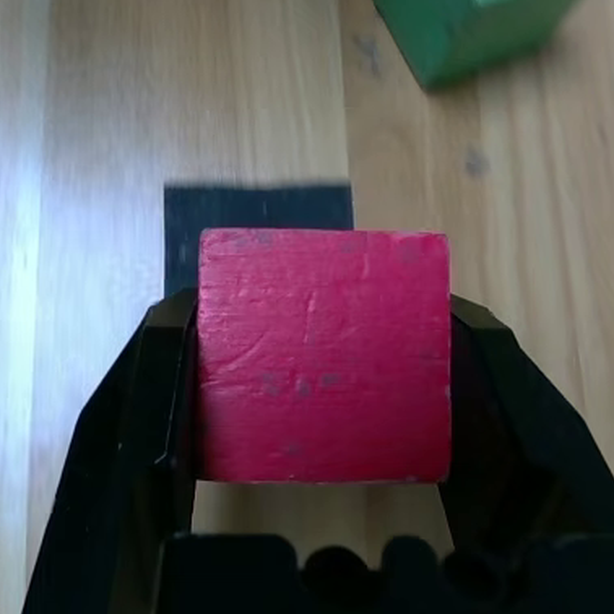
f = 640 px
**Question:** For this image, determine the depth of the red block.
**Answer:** It's roughly 106 millimetres from the lens.

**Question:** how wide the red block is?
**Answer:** 41 millimetres wide.

